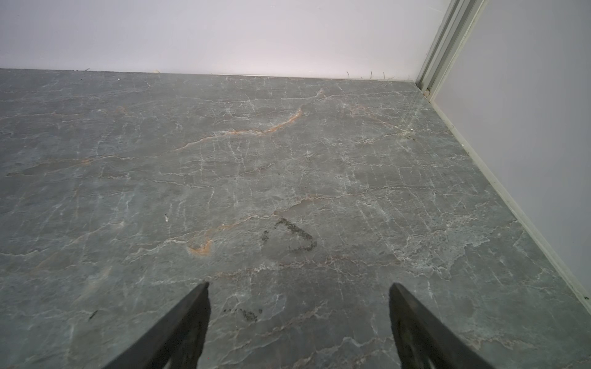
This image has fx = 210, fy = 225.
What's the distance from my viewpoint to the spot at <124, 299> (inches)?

Looks like 5.9 in.

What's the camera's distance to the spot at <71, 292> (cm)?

Depth: 15.1 cm.

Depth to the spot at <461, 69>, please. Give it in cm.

Close to 35.2 cm.

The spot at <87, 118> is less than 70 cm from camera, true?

Yes.

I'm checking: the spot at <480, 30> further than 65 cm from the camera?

No.

